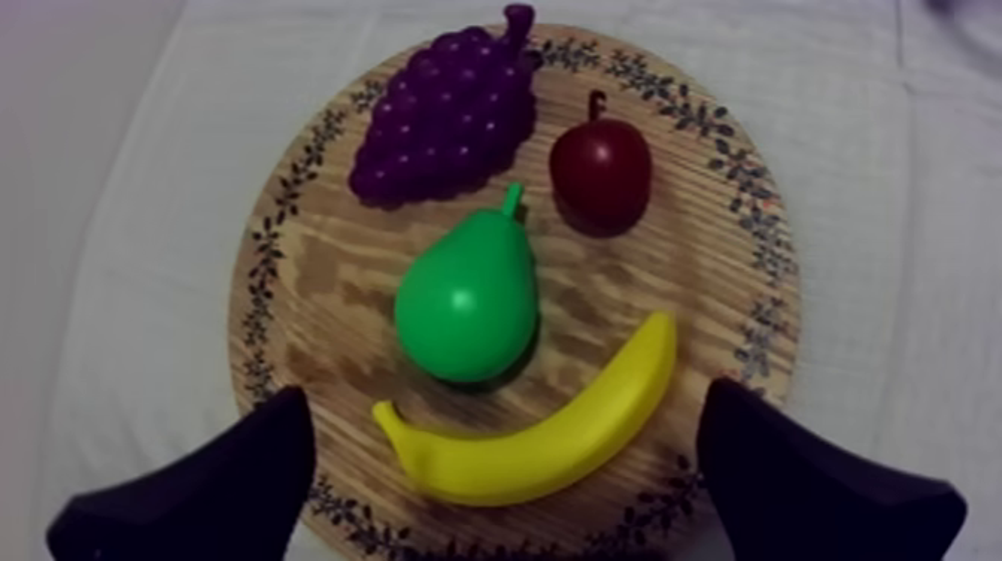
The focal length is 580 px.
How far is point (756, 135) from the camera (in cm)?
28.8
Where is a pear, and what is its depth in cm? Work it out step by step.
Location: (467, 299)
Endpoints: (454, 225), (477, 380)
Apparent size = sqrt((477 - 454)**2 + (380 - 225)**2) = 157 px
Physical size ~ 7.2 cm
Depth = focal length * physical size / apparent size = 580 * 7.2 / 157 = 26.6 cm
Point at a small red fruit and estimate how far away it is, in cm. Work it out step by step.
Location: (600, 167)
Endpoints: (557, 138), (647, 202)
Apparent size = sqrt((647 - 557)**2 + (202 - 138)**2) = 110 px
Physical size ~ 5.4 cm
Depth = focal length * physical size / apparent size = 580 * 5.4 / 110 = 28.5 cm
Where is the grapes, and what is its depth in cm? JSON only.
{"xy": [448, 112], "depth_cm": 28.3}
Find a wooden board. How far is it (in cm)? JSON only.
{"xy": [319, 299], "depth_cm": 33.4}
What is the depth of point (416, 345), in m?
0.255
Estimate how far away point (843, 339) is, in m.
0.251
